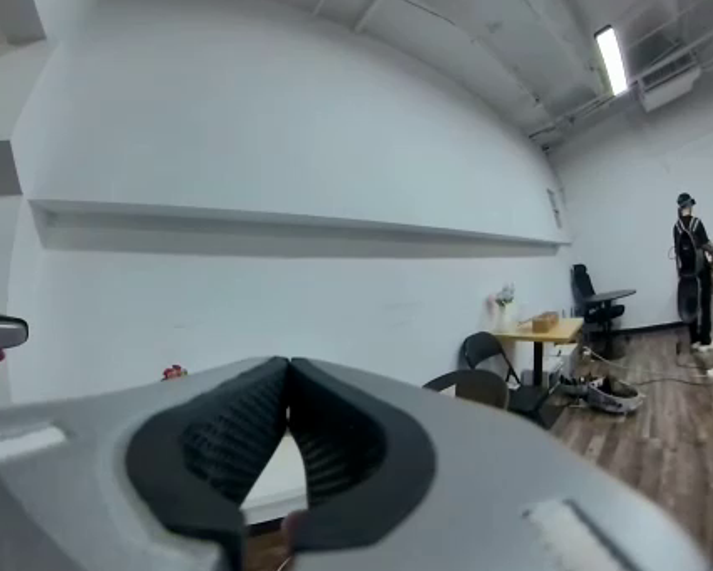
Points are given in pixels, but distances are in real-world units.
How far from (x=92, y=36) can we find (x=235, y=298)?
151.6 cm

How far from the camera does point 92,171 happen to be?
20.12 inches

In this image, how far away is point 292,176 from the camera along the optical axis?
97.8 cm

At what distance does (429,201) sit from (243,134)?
1.116 meters

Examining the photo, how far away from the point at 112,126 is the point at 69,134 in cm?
18.4

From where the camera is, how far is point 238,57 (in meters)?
0.844

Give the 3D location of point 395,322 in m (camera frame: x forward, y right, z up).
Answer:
(1.474, 0.221, -0.207)

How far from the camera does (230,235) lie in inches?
37.94

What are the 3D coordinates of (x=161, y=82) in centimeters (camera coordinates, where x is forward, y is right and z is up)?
(63.5, -79.5, 84.7)

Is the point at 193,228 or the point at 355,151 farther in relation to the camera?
the point at 355,151

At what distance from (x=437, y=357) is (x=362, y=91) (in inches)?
68.66

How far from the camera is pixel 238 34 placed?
84.3 cm

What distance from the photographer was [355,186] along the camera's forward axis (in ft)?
3.851

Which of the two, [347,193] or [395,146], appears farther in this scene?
[395,146]

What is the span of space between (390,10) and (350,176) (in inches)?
61.60

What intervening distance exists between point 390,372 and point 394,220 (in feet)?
2.692

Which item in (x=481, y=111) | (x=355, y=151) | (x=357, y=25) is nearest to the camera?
(x=355, y=151)

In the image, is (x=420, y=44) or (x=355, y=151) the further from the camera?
(x=420, y=44)

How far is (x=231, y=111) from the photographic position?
32.53 inches

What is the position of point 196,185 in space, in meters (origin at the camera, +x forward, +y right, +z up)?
(0.745, -0.576, 0.356)

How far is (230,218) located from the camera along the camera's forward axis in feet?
3.021

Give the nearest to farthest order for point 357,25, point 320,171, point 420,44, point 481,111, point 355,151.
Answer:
point 320,171 < point 355,151 < point 357,25 < point 420,44 < point 481,111

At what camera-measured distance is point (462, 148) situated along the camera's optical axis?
6.188 ft
